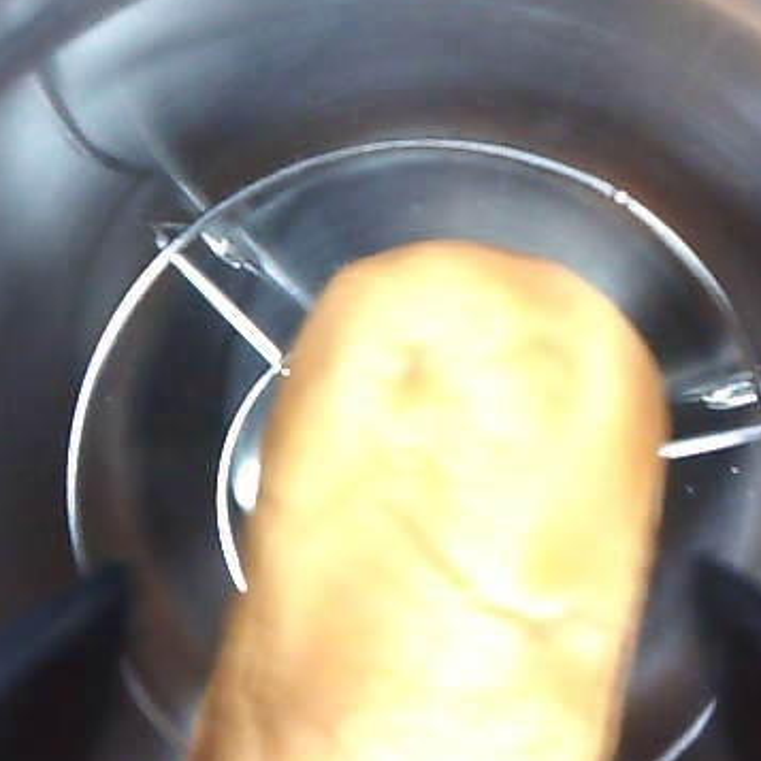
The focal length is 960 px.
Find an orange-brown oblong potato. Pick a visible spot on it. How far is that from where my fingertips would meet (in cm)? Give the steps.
Where the fingertips would meet: at (417, 590), depth ≈ 12.3 cm
Orange-brown oblong potato: at (446, 578), depth ≈ 10.2 cm
Forward = object depth - fingertip depth = 10.2 - 12.3 = -2.1 cm
Right of the fingertips ≈ 0.3 cm
Down from the fingertips ≈ -0.6 cm
Total distance = sqrt(forward^2 + right^2 + down^2) = sqrt((-2.1)^2 + 0.3^2 + (-0.6)^2) = 2.2 cm
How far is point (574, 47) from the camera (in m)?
0.131
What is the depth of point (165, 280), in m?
0.162
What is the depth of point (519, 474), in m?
0.104
